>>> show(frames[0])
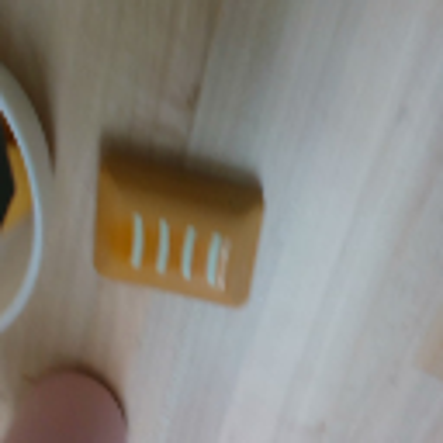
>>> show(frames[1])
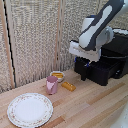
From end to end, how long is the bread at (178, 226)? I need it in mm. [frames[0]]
87 millimetres
